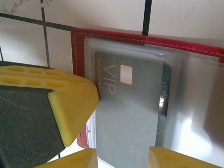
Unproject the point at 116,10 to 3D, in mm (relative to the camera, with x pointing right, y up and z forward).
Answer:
(3, 45, 120)

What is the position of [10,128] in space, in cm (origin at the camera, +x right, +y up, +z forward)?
(-5.1, -2.2, 9.9)

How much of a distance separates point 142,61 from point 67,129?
0.057 m

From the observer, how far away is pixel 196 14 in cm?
9.2

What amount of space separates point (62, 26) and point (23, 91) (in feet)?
0.256

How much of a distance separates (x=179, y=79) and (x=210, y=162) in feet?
0.165

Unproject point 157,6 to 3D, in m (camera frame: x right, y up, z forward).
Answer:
(0.024, 0.041, 0.103)

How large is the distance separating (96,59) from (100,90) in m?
0.021

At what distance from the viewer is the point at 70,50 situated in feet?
0.524

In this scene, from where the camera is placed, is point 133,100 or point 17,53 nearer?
point 133,100

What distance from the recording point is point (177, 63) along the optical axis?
0.100 metres

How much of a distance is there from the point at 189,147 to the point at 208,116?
0.086 ft

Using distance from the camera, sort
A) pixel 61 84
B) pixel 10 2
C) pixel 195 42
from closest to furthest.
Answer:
pixel 195 42
pixel 61 84
pixel 10 2

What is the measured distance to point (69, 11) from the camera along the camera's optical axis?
0.479ft

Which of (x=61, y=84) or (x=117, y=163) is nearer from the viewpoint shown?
(x=61, y=84)

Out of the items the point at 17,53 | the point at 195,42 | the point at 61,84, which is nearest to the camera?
the point at 195,42

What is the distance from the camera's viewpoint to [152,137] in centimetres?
12.3

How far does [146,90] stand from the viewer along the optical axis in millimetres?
114

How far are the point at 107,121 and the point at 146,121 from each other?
1.32 inches

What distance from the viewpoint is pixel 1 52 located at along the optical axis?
0.244 meters

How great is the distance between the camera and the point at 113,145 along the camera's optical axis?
5.87 inches

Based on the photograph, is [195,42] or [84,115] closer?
[195,42]

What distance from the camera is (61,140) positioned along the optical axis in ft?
0.359
